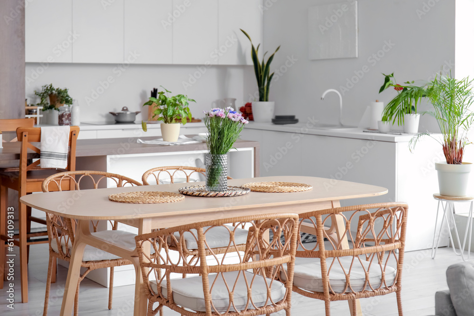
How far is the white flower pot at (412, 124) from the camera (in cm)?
452.7
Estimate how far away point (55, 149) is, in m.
3.293
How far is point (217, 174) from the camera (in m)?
2.627
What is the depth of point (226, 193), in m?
2.588
